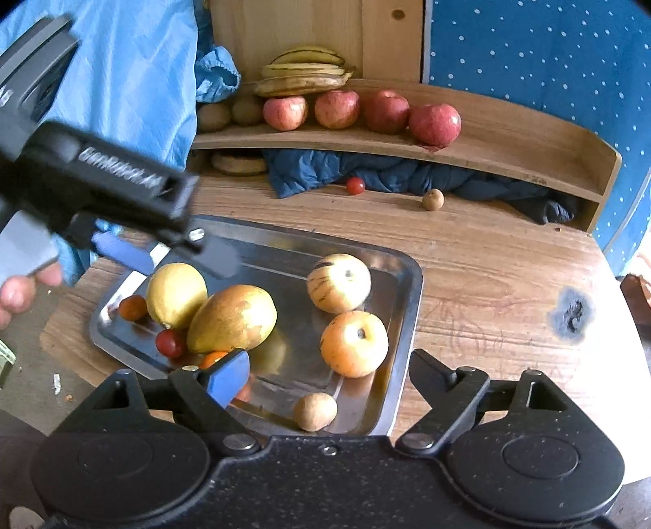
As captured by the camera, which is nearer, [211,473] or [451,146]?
[211,473]

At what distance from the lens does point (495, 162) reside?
1.087ft

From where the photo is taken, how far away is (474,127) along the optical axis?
383 mm

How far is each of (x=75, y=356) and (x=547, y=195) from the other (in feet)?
2.004

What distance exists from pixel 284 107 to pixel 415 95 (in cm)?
19.3

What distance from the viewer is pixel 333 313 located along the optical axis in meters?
0.263

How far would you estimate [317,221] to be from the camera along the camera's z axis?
35.8 centimetres

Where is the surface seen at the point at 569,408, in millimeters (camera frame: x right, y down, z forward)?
(69, 36, 61)

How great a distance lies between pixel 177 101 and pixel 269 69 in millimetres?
146

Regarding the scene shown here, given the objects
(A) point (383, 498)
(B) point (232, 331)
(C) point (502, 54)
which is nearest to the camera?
(A) point (383, 498)

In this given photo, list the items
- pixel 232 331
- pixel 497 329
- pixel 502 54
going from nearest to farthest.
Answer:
pixel 232 331
pixel 497 329
pixel 502 54

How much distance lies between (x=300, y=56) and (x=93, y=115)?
0.307 m

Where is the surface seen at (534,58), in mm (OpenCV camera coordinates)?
(296, -320, 272)

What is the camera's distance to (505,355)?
0.222 m

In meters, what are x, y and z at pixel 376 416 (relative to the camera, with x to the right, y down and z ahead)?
(0.032, 0.091, 0.189)

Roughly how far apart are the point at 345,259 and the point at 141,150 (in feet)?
1.178

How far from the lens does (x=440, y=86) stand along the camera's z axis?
0.365 meters

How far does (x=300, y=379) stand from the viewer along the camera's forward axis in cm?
22.2

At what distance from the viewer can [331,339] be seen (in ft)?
0.675

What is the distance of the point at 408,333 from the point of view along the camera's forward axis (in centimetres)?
23.1

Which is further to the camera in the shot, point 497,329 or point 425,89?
point 425,89

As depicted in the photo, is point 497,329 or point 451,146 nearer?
point 497,329

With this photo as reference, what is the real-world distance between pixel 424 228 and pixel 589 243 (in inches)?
10.46
